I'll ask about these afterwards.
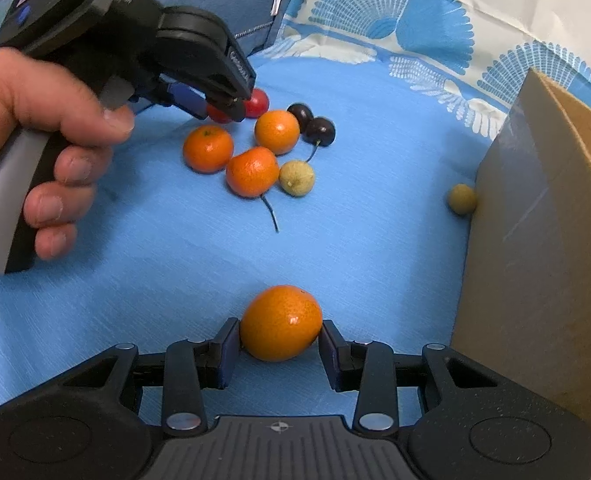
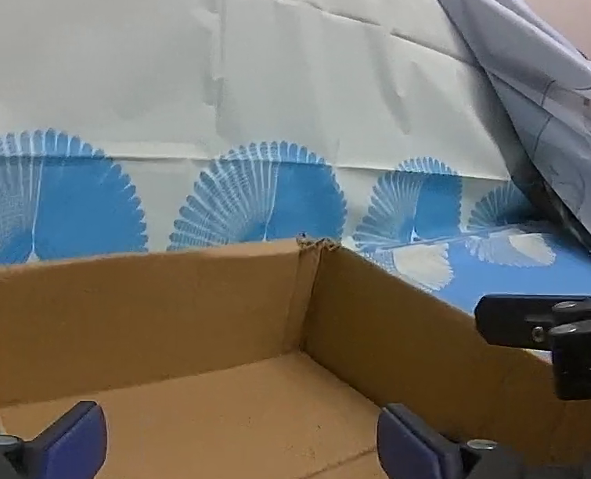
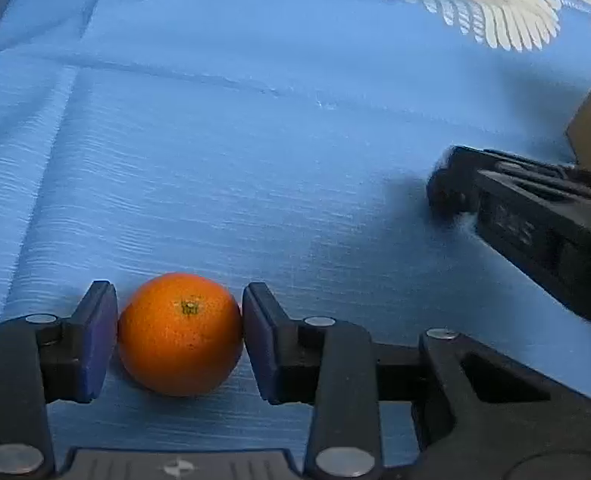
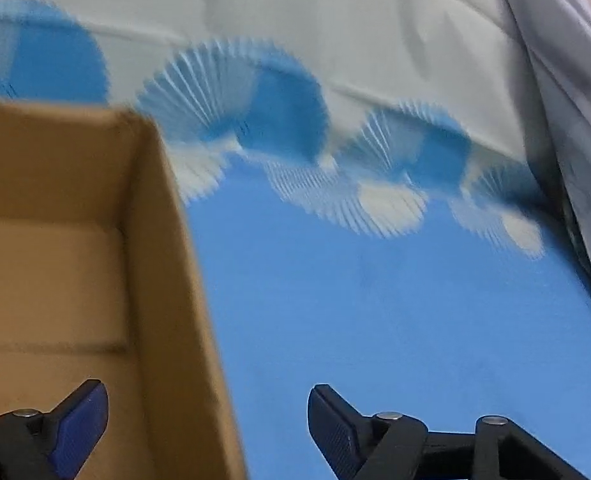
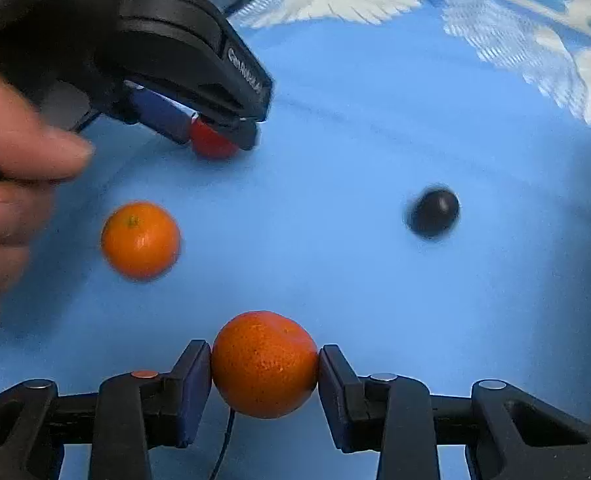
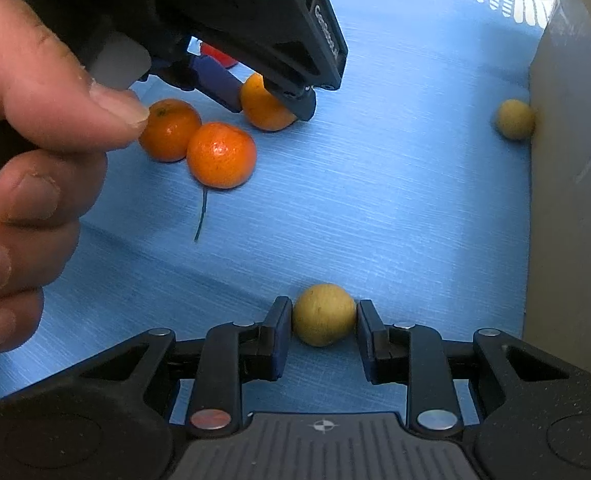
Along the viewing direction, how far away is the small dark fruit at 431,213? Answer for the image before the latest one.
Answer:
Around 0.248 meters
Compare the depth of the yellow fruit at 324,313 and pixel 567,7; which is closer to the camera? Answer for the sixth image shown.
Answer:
The yellow fruit at 324,313
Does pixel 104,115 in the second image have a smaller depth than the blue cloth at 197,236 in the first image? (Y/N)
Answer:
N
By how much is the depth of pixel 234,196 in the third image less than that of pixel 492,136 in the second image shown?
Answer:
0.811 meters
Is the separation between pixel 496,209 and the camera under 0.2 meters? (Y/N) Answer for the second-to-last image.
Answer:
N
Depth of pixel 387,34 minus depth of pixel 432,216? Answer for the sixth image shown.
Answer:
Around 0.084 meters
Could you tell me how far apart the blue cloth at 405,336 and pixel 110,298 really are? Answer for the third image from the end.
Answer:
Around 0.258 meters
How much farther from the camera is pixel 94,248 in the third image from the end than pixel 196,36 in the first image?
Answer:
0.227 meters
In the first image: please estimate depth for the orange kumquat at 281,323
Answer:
Around 0.123 meters
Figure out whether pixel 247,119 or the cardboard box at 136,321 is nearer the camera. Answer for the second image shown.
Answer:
The cardboard box at 136,321
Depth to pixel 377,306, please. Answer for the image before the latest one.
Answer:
Around 0.227 meters
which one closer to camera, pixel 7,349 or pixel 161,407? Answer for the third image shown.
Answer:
Pixel 7,349
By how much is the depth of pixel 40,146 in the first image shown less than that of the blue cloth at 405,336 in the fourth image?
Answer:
0.326 meters
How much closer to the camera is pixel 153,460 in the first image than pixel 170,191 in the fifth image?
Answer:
0.232 meters
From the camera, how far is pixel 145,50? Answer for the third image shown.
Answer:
Around 0.270 meters
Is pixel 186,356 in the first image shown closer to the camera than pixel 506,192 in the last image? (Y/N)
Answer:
Y
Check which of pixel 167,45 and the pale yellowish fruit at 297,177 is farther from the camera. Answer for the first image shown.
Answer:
The pale yellowish fruit at 297,177
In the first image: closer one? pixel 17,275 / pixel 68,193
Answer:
Pixel 68,193
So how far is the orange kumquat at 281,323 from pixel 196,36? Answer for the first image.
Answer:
Around 0.123 meters
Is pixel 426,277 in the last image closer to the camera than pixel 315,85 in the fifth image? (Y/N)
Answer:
Y
